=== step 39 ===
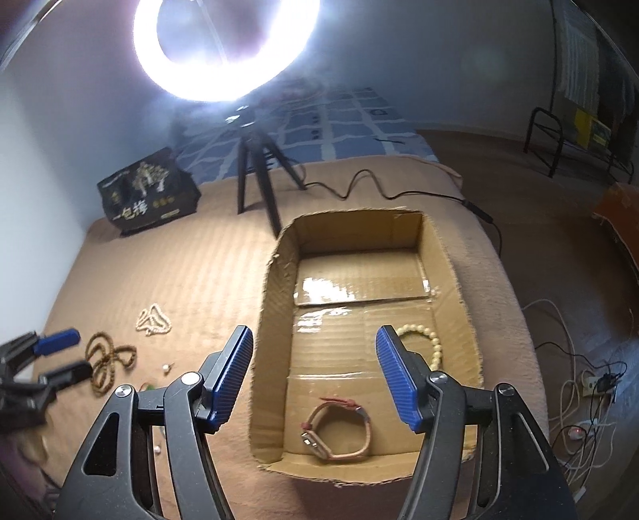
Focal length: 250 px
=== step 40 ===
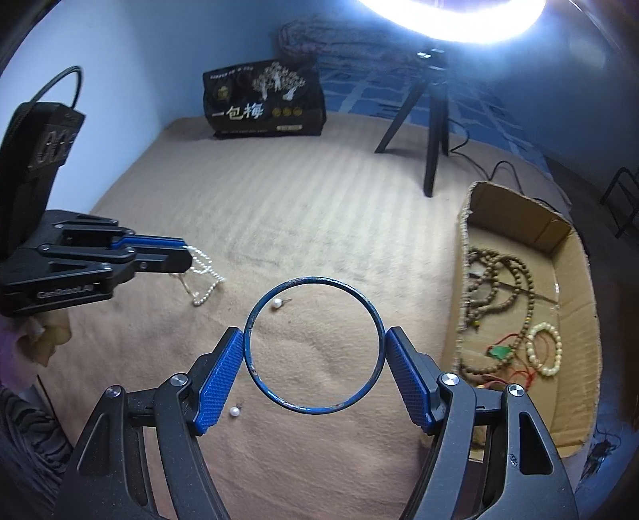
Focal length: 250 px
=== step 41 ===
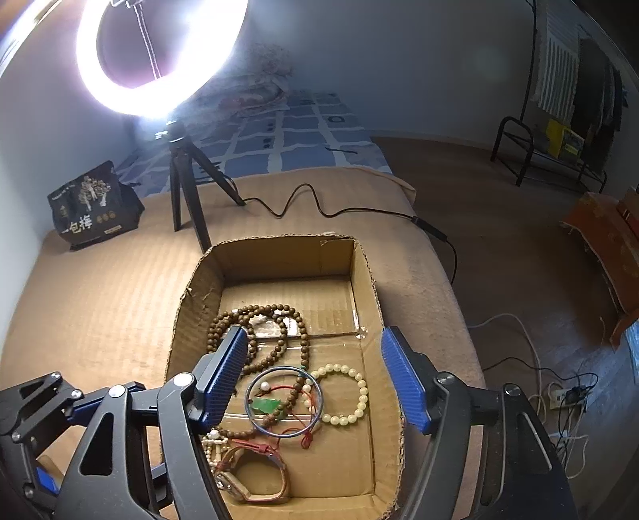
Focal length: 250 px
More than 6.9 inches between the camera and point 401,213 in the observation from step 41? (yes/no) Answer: Yes
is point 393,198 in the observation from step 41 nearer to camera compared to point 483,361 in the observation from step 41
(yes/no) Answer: Yes
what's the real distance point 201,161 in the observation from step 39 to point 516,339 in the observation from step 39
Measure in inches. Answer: 34.8 inches
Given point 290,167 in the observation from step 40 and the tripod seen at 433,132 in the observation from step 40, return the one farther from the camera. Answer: Point 290,167 in the observation from step 40
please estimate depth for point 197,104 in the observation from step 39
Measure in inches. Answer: 32.8 inches
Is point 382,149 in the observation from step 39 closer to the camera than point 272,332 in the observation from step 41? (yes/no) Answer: No
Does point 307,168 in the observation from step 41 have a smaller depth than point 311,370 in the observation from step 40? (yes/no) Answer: No
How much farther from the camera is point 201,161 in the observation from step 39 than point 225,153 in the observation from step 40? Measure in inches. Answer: 11.3 inches
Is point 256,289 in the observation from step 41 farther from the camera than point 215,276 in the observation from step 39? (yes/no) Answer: No
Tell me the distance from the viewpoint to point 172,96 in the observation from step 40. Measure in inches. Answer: 19.4 inches
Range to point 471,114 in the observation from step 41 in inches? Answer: 48.6 inches
